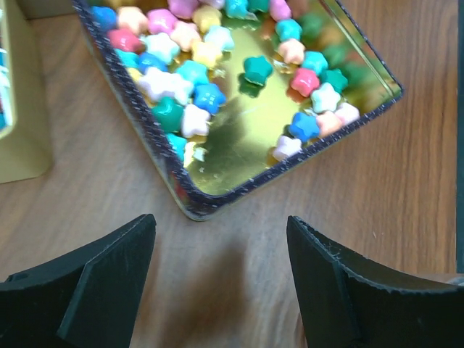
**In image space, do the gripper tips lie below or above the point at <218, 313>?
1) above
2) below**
1)

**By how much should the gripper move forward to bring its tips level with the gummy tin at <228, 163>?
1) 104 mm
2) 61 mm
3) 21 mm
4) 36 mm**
2)

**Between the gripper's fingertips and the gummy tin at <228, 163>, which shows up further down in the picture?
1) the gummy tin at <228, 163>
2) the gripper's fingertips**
2)

